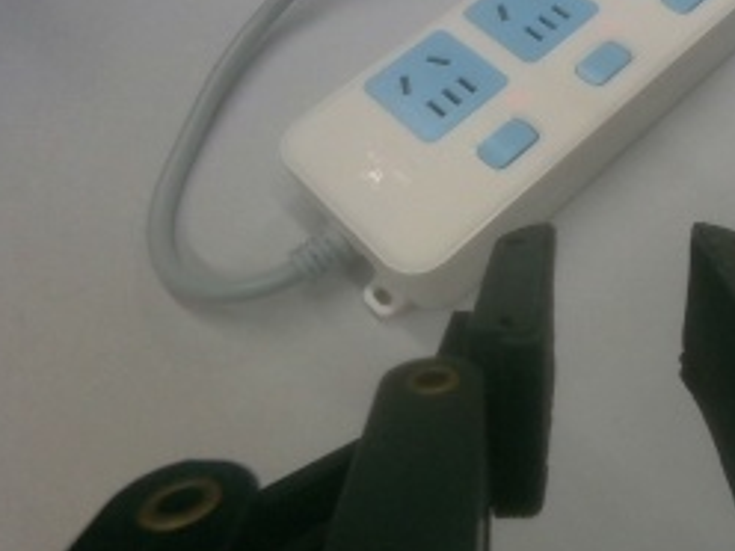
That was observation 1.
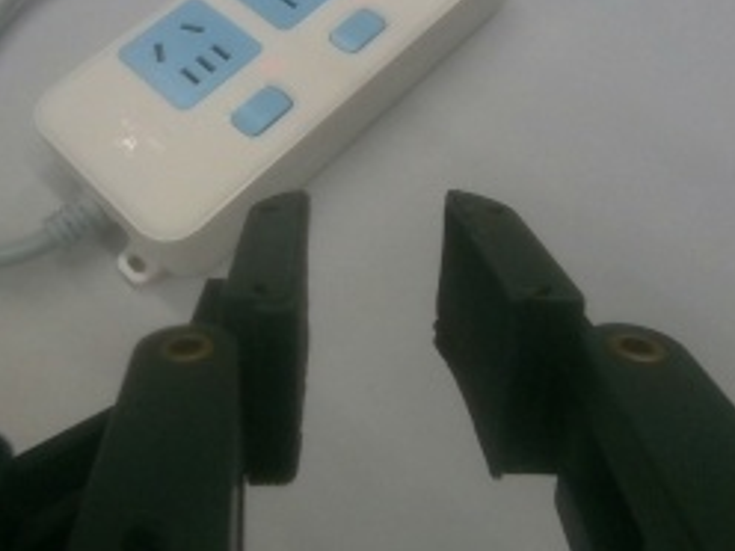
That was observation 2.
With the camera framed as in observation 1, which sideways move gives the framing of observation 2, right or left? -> right
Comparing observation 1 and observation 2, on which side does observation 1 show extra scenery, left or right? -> left
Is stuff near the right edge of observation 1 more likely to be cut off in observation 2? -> no
